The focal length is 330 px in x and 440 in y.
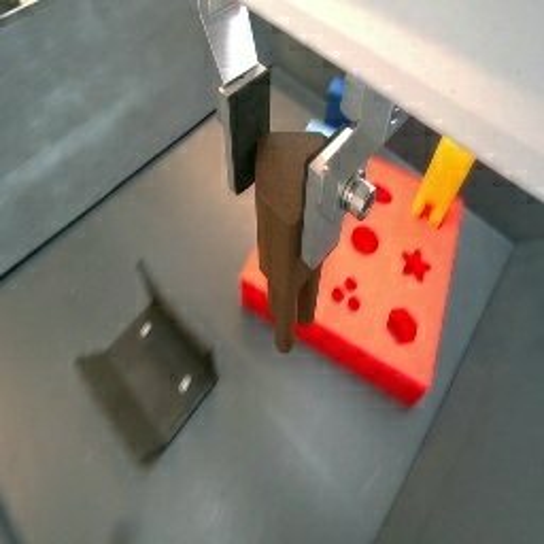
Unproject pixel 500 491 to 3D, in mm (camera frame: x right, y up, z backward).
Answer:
(211, -148, -295)

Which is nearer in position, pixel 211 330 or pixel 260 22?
pixel 211 330

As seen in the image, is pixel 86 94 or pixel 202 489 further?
pixel 86 94

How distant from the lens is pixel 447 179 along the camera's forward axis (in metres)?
0.40

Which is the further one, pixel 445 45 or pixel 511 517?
pixel 511 517

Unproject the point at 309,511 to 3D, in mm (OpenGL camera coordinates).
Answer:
(45, -188, -345)

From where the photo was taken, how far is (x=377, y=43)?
2.76 inches

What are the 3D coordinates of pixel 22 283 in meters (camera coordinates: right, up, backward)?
(-0.331, -0.012, -0.447)

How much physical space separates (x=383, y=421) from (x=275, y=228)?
0.32 metres

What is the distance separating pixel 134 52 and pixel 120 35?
0.03m

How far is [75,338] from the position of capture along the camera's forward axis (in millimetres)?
417

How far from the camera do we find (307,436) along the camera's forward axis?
0.38 metres

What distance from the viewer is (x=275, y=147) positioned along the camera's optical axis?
14.2 cm

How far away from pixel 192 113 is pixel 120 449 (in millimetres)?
416

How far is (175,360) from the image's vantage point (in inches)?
15.75

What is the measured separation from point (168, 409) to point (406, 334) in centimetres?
28.0

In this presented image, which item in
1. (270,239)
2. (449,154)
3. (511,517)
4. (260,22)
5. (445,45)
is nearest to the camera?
(445,45)

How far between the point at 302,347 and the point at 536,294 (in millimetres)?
294

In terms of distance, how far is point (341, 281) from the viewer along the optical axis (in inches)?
15.85

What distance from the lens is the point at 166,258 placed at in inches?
18.52

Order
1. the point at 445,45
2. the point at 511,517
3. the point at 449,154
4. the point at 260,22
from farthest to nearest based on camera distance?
the point at 260,22
the point at 449,154
the point at 511,517
the point at 445,45

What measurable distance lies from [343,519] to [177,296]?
11.05 inches

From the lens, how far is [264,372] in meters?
0.41
